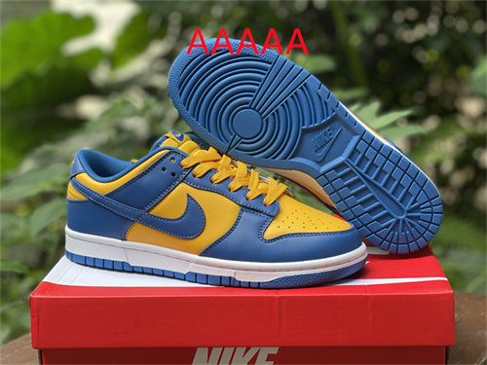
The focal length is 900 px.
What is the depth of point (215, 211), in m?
0.774
